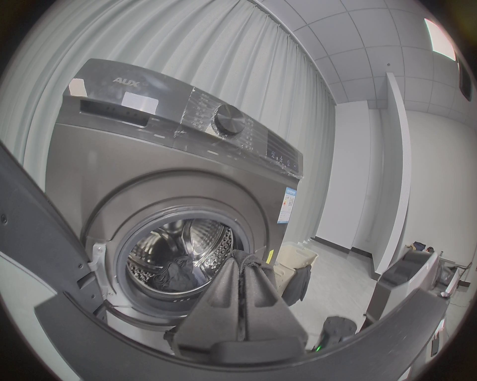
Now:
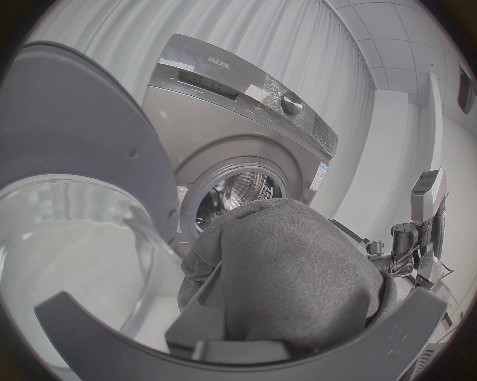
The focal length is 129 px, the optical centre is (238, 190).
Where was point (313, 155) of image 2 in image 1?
[274, 182]
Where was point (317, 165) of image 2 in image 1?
[282, 192]
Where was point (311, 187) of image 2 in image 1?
[280, 220]
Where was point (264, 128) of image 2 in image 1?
[194, 157]
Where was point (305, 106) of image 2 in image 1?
[252, 122]
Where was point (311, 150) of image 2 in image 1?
[270, 176]
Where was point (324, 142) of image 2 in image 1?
[286, 164]
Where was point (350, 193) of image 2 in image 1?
[327, 208]
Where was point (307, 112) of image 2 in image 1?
[257, 130]
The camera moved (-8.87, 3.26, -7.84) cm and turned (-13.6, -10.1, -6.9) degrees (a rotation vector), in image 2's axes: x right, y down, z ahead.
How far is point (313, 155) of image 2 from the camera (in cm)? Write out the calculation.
Match in image 1: (274, 182)
Lens distortion: too large to triangulate
Estimated depth ≈ 37.6 cm
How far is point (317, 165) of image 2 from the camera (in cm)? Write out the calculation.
Match in image 1: (282, 192)
Lens distortion: too large to triangulate
Estimated depth ≈ 40.4 cm
